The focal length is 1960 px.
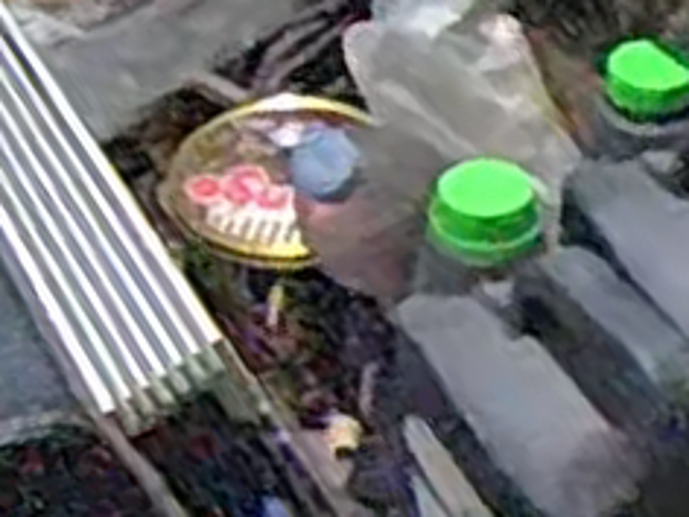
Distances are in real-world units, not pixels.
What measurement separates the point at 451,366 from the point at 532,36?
0.288m

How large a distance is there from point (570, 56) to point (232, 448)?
1.404ft

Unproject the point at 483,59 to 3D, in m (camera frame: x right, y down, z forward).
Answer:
(0.082, -0.117, 1.159)

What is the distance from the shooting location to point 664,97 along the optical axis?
1.044 metres

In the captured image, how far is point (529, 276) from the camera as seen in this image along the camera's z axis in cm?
95.5

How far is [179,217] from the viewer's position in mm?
1239

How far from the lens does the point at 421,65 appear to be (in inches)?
45.49

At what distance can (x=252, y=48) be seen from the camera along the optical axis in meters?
1.423

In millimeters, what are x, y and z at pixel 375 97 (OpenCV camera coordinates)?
(18, -96, 1173)

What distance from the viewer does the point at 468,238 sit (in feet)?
3.166

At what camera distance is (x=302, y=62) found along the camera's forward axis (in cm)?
137.0

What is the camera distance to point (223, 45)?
4.806ft

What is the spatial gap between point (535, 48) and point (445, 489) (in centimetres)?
31.2

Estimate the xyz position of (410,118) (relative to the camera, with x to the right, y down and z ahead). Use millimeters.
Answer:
(39, -84, 1174)

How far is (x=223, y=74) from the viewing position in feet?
4.504

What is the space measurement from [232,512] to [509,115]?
410 millimetres
